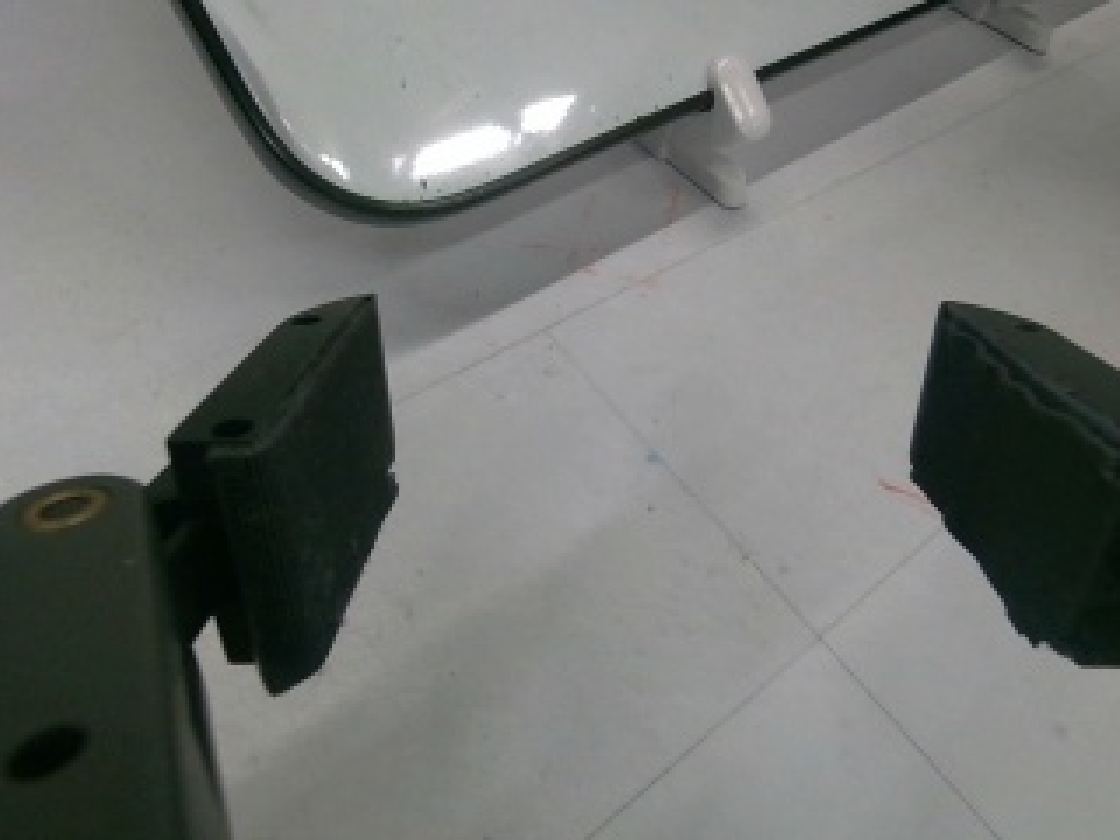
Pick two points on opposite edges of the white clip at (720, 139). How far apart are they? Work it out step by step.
Physical span ≈ 3.2 cm
Edge pixels: (687, 175), (764, 94)
Apparent span = sqrt((764 - 687)^2 + (175 - 94)^2) = 112 px
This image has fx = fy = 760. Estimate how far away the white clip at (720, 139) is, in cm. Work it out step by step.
Distance from the camera = focal length * physical span / apparent span = 760 * 3.2 / 112 = 21.7 cm
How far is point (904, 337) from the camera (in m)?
0.199
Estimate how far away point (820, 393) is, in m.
0.185
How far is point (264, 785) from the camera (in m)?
0.123
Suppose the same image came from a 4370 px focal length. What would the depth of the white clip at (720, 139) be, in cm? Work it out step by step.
Distance from the camera = focal length * physical span / apparent span = 4370 * 3.2 / 112 = 124.9 cm
